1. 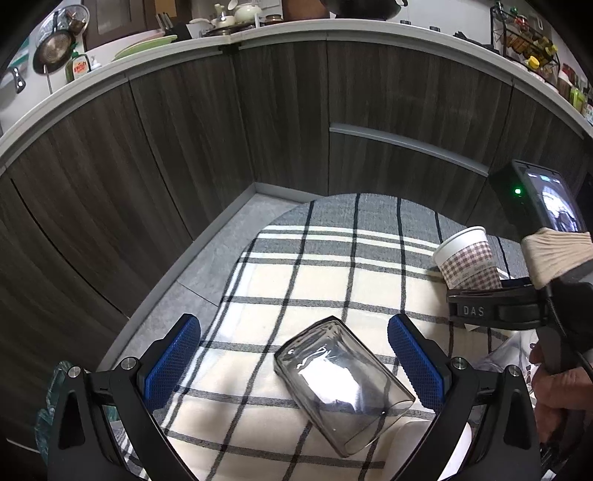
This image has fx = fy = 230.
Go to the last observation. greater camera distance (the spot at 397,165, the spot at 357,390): spot at 397,165
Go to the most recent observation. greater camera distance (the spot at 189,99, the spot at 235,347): spot at 189,99
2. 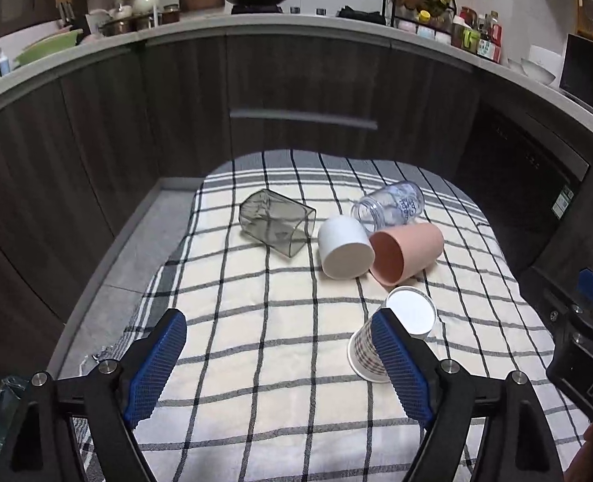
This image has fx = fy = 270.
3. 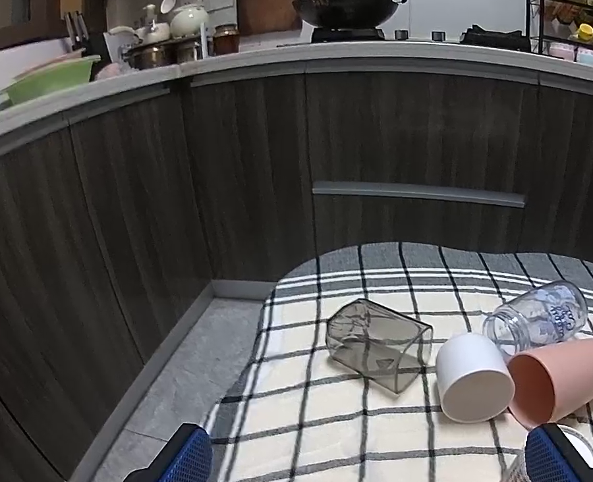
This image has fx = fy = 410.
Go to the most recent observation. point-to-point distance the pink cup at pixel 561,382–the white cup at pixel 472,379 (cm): 8.0
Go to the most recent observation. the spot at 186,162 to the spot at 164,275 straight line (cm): 34.4
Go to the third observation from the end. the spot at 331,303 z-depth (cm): 22.8
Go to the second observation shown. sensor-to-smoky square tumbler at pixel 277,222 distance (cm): 34.9
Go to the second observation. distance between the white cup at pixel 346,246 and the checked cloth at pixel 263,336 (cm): 14.1
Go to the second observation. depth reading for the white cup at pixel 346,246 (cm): 31.6
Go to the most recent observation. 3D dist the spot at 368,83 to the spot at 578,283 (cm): 70.9
